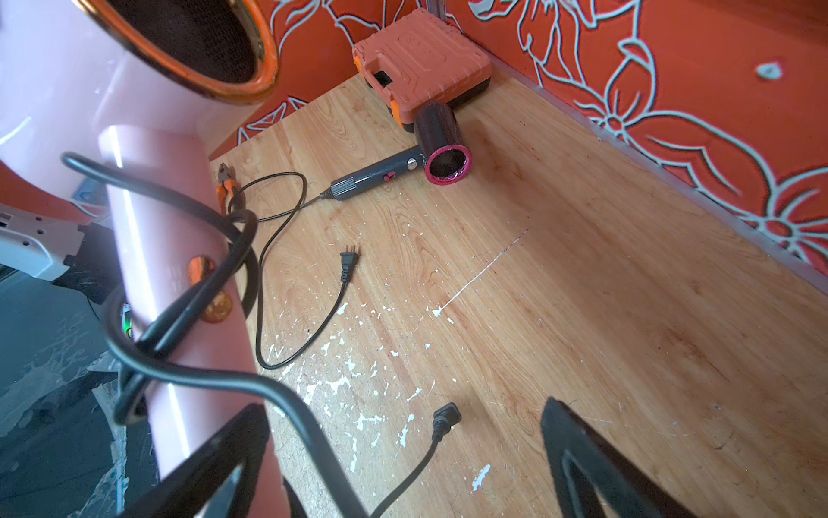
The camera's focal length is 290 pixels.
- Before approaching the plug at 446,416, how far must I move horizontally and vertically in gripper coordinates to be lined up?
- 4.5 centimetres to the right / 21.2 centimetres down
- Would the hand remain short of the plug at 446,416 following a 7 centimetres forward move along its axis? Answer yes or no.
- yes
